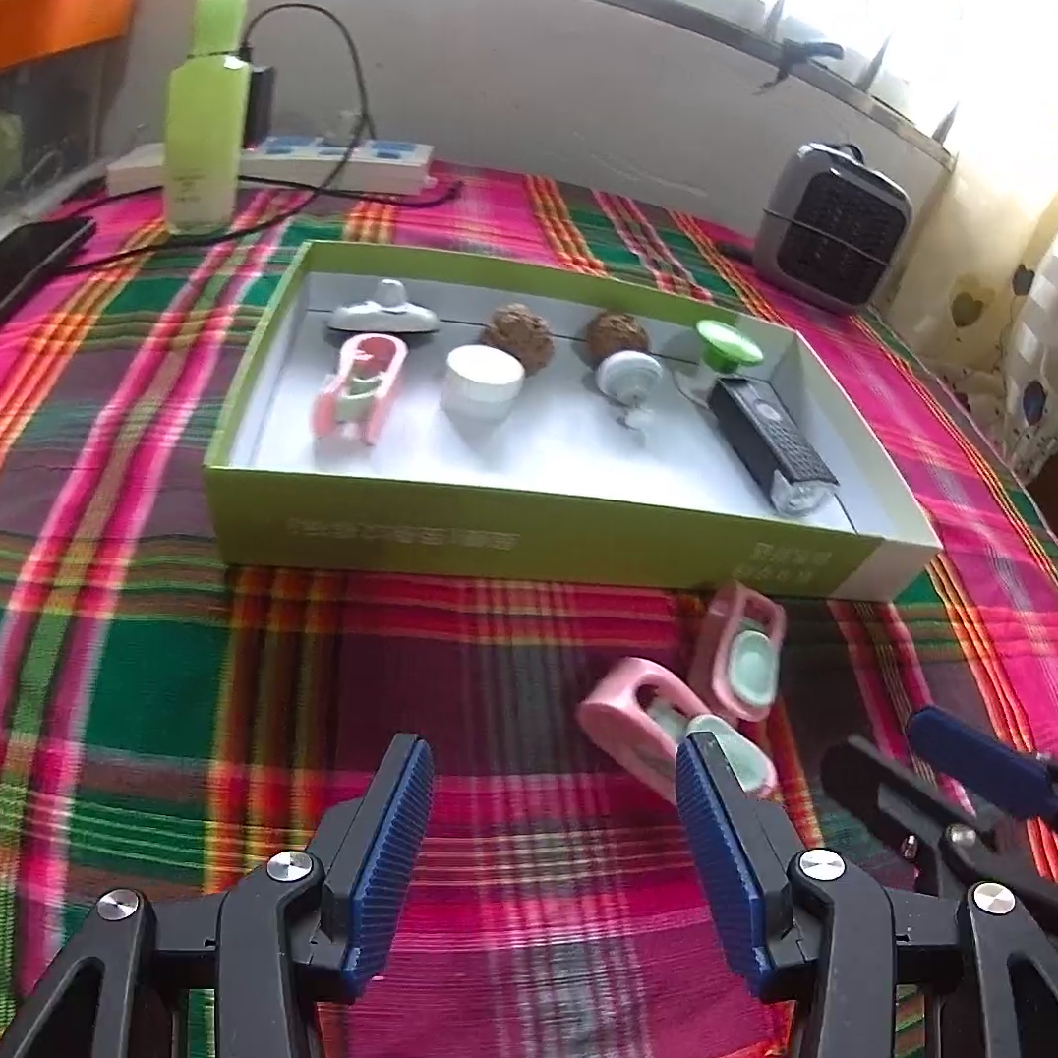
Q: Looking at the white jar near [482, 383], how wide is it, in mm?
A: Roughly 28mm.
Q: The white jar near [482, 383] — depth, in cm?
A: Roughly 20cm.
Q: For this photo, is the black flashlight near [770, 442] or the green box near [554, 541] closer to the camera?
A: Pretty sure it's the green box.
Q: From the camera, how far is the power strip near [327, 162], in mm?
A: Depth: 321mm.
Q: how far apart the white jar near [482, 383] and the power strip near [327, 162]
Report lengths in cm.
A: It comes to 29cm.
